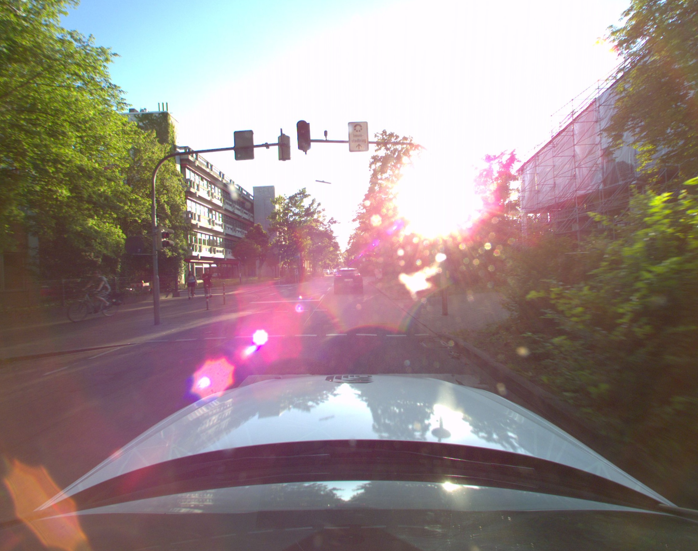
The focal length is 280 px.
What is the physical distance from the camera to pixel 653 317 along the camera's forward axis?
2469 millimetres

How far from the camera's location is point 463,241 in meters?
16.1

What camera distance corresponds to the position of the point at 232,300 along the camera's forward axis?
15.4m

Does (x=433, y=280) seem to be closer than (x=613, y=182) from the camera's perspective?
Yes

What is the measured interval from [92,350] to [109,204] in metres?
4.78

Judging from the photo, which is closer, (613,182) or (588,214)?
(588,214)

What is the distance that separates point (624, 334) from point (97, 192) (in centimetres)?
1211

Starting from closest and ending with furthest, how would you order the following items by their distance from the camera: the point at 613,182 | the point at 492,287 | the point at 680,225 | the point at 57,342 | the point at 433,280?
the point at 680,225, the point at 492,287, the point at 57,342, the point at 433,280, the point at 613,182

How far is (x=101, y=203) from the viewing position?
8164 millimetres

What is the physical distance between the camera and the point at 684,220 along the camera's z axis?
2314 millimetres

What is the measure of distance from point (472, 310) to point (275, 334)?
6.13 metres

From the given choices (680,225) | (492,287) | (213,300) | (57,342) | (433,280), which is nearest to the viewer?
(680,225)

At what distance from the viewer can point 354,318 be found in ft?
28.7

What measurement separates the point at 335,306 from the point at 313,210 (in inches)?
1187

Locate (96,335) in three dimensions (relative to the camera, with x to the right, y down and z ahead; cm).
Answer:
(-662, 155, 740)

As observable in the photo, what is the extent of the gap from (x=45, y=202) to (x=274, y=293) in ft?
39.9

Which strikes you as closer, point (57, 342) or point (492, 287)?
point (492, 287)

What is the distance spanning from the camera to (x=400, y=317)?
8988mm

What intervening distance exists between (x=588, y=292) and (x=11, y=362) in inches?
376

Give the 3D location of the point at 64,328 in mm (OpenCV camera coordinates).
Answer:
(-8464, 1562, 8376)

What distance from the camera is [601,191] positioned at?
83.7 ft

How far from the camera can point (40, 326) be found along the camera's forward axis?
9042 mm

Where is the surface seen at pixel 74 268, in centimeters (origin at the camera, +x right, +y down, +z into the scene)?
(-1311, -36, 1338)
